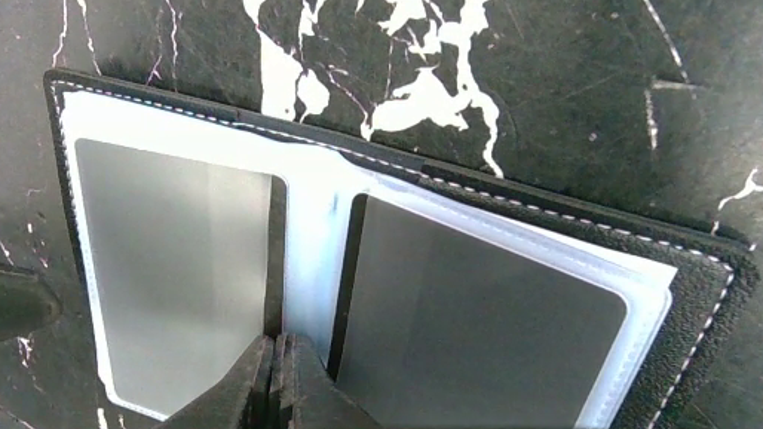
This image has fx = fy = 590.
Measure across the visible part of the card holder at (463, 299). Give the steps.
True span ≈ 14.7 cm
Edges: (73, 233), (700, 381)
Span in pixels = √((700 - 73)² + (381 - 233)²) = 644 px
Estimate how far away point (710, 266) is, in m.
0.095
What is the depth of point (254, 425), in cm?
9.1
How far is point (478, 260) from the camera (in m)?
0.112
